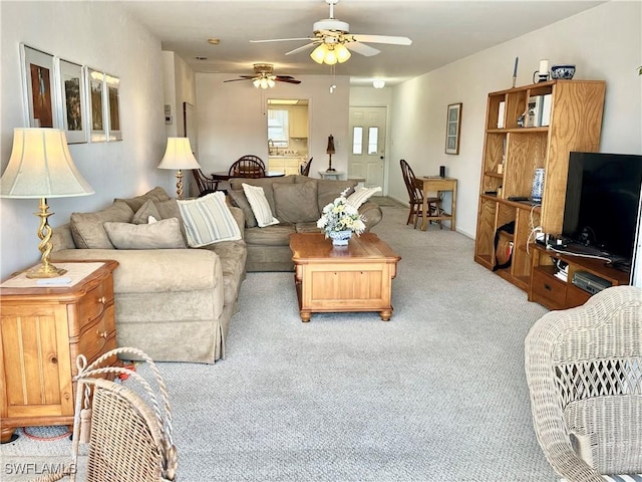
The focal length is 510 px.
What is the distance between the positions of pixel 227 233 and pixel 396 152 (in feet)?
25.3

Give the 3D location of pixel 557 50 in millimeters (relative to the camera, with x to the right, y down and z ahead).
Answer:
(2305, -1855, 4984)

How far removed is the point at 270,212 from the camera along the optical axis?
219 inches

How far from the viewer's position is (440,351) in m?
3.35

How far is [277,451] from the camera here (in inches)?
88.4

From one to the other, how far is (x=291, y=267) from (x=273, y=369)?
221 cm

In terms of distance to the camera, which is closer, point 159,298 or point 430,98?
point 159,298

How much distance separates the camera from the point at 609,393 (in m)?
1.55

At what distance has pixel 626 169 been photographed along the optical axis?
3576 mm

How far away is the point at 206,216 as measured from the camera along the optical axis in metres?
4.44

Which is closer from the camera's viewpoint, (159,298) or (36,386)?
(36,386)

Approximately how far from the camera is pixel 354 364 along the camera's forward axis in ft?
10.3

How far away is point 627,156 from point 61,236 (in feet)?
12.4

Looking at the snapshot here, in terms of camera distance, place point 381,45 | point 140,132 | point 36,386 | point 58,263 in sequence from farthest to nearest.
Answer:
1. point 381,45
2. point 140,132
3. point 58,263
4. point 36,386

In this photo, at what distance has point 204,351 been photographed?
3.08 metres

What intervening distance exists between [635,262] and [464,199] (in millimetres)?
5520

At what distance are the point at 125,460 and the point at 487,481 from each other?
5.00 feet

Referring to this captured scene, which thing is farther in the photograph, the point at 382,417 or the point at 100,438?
the point at 382,417

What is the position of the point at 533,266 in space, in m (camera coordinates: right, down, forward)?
(1.81, 0.22, 4.37)

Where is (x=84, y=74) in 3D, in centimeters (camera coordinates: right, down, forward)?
(-172, -121, 373)

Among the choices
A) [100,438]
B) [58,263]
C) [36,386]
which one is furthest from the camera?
[58,263]

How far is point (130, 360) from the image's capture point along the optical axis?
10.0 feet

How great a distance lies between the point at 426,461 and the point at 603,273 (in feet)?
6.80
